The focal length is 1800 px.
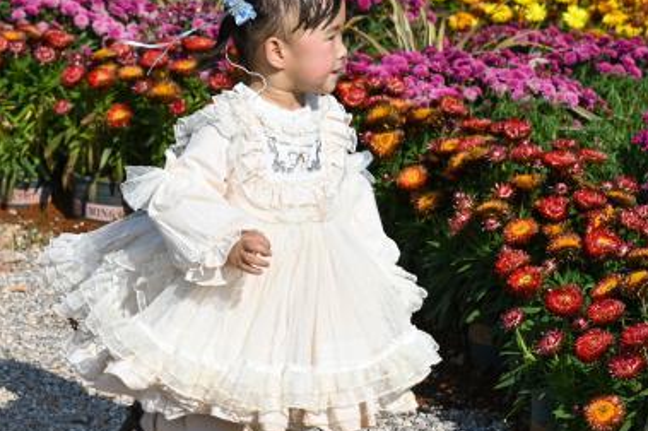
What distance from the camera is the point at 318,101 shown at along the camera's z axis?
3.92m

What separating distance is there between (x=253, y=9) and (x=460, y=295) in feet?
4.93

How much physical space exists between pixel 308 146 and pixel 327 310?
0.37m

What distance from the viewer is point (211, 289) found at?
12.1 feet

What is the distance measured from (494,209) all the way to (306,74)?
108 centimetres

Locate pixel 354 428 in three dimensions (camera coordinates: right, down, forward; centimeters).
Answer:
(6, 44, 372)

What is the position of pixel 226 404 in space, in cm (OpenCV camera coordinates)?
(-20, 38, 364)

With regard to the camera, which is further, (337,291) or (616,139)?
(616,139)

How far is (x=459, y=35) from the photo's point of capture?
6604 mm

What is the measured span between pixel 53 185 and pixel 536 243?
2.16m

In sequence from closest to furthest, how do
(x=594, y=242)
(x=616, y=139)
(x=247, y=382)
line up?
(x=247, y=382) < (x=594, y=242) < (x=616, y=139)

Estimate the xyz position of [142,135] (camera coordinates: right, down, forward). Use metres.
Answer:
(-0.61, -0.27, 6.03)

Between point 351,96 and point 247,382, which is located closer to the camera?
point 247,382

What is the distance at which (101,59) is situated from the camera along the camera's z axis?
5940mm

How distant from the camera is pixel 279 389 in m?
3.64

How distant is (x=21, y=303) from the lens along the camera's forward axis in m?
5.47

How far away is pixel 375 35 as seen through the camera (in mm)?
6566

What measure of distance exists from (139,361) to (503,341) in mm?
1425

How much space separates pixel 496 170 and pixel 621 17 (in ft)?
6.81

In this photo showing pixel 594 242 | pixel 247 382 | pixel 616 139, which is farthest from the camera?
pixel 616 139

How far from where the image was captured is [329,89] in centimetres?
381

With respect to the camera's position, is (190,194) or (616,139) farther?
(616,139)

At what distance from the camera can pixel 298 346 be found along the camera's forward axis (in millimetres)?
3678
